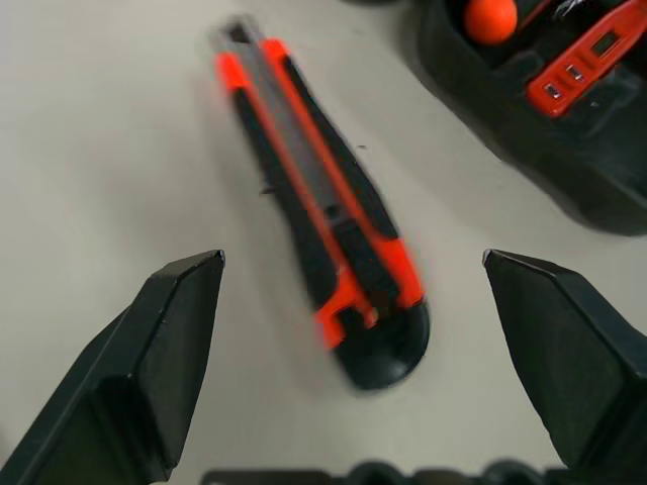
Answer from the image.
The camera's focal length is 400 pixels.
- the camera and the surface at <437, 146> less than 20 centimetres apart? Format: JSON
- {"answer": true}
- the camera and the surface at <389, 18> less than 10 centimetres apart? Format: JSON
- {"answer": false}
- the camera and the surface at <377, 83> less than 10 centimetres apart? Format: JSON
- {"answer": false}
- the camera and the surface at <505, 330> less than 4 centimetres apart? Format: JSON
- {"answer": false}
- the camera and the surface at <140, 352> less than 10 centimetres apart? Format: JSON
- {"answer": true}
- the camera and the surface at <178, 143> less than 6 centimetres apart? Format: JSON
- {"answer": false}
